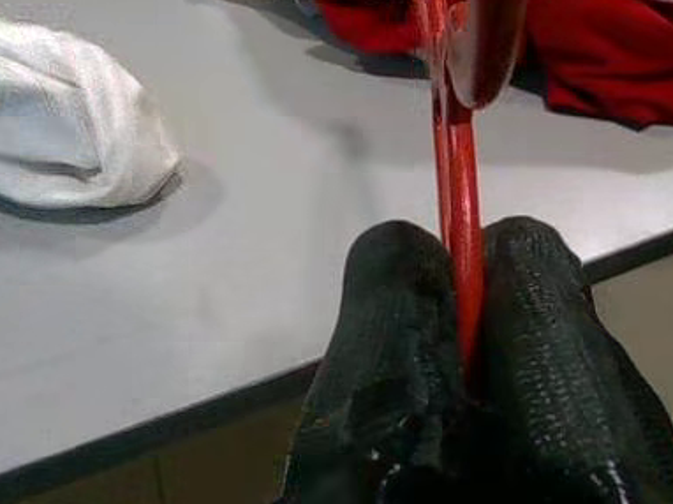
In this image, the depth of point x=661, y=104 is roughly 33.6 centimetres.
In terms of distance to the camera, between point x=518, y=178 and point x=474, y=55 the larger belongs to point x=518, y=178.
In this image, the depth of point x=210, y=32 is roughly 47.1 centimetres.
